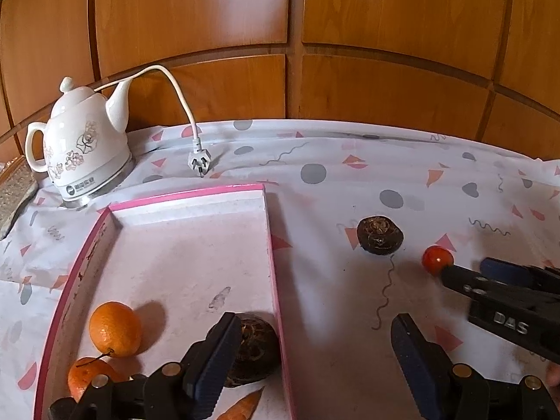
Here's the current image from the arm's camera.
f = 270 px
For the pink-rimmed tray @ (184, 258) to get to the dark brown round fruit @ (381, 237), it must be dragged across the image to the right.
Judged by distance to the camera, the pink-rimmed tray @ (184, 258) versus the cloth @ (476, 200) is closer.
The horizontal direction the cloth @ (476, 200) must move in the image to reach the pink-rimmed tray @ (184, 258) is left.
